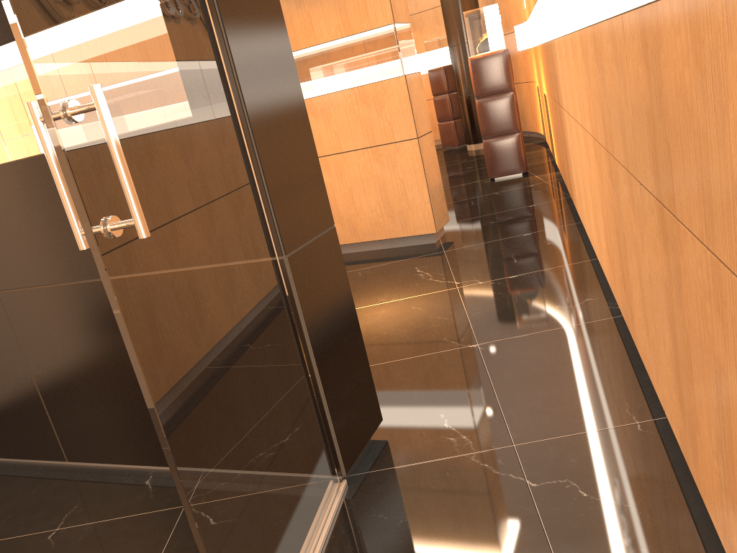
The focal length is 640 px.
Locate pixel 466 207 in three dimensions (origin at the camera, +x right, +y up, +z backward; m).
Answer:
(1.05, 0.74, -6.81)

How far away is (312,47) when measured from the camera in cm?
542

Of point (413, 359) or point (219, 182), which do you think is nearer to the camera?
point (219, 182)

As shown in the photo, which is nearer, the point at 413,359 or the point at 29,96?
the point at 29,96

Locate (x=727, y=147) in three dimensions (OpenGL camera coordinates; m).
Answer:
(0.62, 0.22, -1.10)

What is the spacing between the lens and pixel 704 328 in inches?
58.1

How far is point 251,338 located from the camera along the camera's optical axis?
74.8 inches

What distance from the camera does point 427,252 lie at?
17.8 feet

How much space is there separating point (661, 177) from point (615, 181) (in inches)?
37.8

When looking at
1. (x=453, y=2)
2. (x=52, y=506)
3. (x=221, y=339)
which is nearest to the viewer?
(x=221, y=339)

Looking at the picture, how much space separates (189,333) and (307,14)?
4.42 meters

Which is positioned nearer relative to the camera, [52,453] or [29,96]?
[29,96]

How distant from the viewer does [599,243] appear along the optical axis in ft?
12.1

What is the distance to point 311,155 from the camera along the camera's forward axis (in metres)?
2.39

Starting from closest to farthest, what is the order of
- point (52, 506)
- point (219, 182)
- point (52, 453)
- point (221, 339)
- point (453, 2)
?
point (221, 339), point (219, 182), point (52, 506), point (52, 453), point (453, 2)

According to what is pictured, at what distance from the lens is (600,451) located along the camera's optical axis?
2.30m

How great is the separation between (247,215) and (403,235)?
3765 mm

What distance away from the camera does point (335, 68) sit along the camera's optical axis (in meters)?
5.41

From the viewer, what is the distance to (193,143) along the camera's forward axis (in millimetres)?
1740

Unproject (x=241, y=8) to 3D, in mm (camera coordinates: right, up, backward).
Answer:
(-411, 868, -2067)

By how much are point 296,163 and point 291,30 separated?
359cm

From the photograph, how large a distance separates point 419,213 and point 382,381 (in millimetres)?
2590

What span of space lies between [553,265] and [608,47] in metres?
2.28
